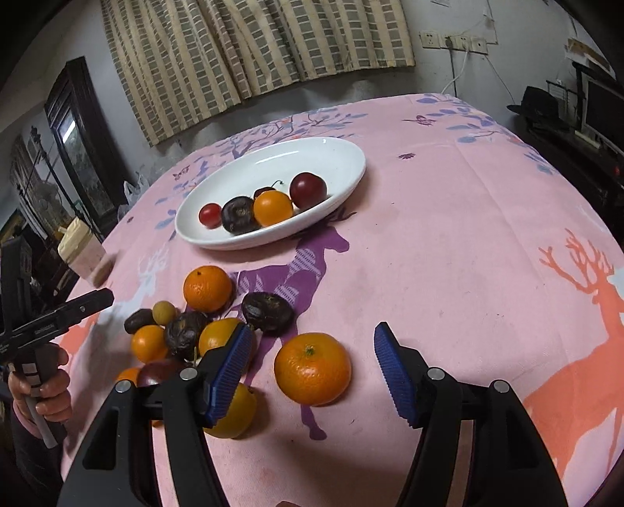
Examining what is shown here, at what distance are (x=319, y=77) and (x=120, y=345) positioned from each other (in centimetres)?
106.5

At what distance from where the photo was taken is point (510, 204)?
174 mm

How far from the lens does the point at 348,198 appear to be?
25.4 cm

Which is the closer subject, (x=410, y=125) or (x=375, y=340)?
(x=375, y=340)

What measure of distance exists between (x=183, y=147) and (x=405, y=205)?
1.41 metres

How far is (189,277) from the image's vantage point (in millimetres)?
190

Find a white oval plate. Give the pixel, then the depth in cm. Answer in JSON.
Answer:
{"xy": [335, 156], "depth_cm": 31.4}

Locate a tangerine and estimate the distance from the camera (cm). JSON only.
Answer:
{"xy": [312, 368], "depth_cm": 11.4}

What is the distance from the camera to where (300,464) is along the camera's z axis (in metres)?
0.10

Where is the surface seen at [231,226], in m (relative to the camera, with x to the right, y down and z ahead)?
(-0.087, -0.042, 0.244)

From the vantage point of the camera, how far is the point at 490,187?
19.9 centimetres

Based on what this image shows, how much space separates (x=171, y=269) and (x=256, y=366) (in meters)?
0.18

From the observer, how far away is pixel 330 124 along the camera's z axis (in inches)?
18.82

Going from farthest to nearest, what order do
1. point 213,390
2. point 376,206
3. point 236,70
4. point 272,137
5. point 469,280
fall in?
1. point 236,70
2. point 272,137
3. point 376,206
4. point 469,280
5. point 213,390

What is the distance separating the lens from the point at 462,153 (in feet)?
0.83

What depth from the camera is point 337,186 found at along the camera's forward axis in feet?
0.89

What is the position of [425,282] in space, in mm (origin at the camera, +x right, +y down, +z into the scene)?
(80, 12, 159)

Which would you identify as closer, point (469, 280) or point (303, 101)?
point (469, 280)

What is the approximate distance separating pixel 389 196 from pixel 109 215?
194.6cm
